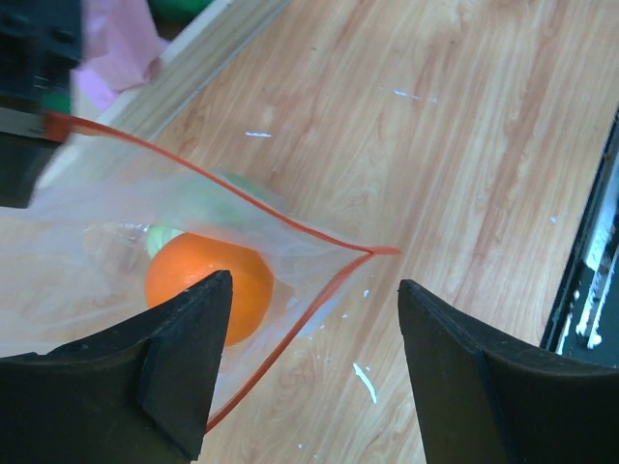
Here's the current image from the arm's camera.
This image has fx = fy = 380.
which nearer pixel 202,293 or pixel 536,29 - Pixel 202,293
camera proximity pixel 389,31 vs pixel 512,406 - Pixel 512,406
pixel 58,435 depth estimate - 2 inches
